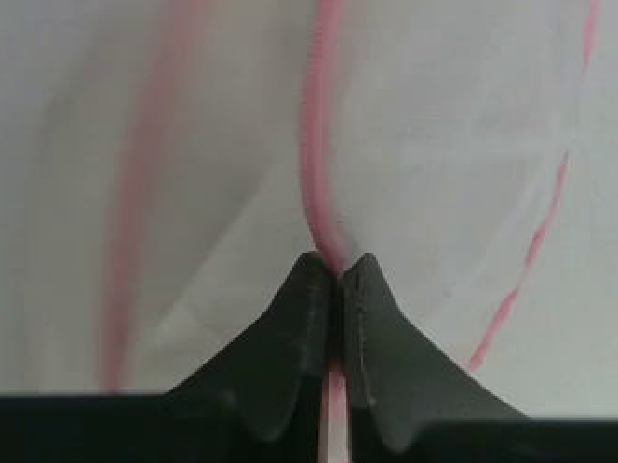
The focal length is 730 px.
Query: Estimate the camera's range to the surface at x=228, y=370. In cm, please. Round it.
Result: The depth is 9 cm.
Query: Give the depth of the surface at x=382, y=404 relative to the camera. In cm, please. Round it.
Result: Roughly 8 cm from the viewpoint.
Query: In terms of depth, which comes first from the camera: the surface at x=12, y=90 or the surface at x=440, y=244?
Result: It's the surface at x=12, y=90.
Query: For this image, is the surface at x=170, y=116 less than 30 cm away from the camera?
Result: yes
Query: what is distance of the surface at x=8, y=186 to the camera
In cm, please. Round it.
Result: I'd estimate 16 cm.
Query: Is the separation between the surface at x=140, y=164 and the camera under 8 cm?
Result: no
